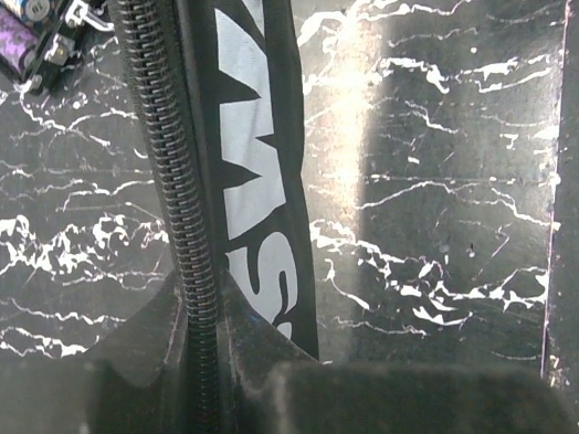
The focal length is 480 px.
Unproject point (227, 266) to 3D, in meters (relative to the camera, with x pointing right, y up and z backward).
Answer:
(-0.017, -0.013, -0.128)

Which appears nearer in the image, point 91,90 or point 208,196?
point 208,196

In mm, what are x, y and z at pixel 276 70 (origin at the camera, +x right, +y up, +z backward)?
(-5, 55, -182)

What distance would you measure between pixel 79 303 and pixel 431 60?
0.40 meters

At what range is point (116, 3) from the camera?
8.8 cm

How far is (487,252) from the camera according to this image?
14.53 inches

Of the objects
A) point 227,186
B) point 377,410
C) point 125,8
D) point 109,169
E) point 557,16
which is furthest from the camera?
point 109,169

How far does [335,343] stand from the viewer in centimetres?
40.1

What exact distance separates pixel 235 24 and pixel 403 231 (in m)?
0.27

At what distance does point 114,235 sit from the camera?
462 mm

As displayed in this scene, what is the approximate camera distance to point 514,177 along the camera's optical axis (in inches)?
14.28

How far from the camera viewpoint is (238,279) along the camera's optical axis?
5.73 inches

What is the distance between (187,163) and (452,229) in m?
0.31

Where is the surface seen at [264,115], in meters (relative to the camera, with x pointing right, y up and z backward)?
(-0.009, 0.036, -0.169)

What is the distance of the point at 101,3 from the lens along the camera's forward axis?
453 mm

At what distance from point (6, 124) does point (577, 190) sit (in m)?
0.54

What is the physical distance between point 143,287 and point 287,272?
29.3 cm

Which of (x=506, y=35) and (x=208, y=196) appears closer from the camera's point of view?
(x=208, y=196)

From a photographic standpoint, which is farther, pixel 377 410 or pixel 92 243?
pixel 92 243

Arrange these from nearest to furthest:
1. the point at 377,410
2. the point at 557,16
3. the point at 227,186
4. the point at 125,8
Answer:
the point at 377,410, the point at 125,8, the point at 227,186, the point at 557,16

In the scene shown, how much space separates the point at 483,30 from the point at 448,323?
0.21 meters

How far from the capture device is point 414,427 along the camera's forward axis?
0.03 meters

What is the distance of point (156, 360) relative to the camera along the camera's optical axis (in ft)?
0.25
